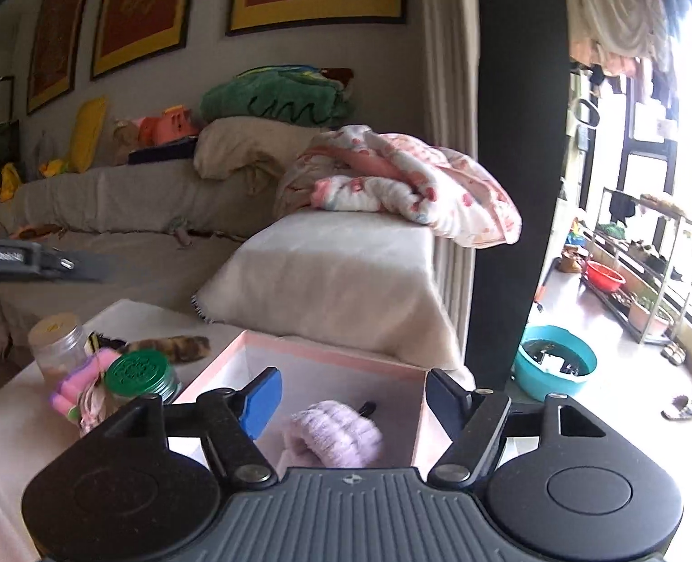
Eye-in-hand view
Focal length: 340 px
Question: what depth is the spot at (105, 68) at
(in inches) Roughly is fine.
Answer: Its depth is about 45 in.

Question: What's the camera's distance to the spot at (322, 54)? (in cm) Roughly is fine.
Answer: 101 cm, roughly.

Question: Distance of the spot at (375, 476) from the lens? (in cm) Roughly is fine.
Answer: Roughly 5 cm.

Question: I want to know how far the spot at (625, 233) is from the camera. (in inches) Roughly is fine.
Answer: About 72 in.

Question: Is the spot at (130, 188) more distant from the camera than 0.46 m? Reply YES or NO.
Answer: YES

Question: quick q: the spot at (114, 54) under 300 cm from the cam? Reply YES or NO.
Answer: YES

